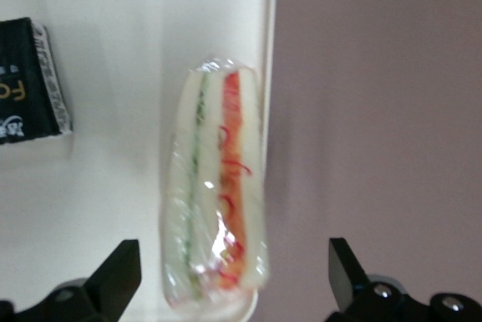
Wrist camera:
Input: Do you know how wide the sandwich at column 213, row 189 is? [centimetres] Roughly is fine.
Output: 5 cm
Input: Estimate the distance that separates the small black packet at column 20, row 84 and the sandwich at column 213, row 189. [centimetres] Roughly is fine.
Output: 13 cm
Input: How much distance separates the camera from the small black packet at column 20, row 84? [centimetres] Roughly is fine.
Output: 19 cm
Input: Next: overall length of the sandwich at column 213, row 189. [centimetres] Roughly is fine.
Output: 16 cm
